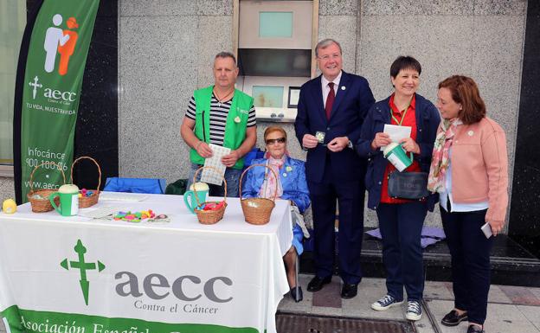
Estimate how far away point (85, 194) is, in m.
2.568
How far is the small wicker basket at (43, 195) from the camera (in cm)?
241.6
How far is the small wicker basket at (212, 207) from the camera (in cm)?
225.0
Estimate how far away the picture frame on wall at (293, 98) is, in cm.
424.6
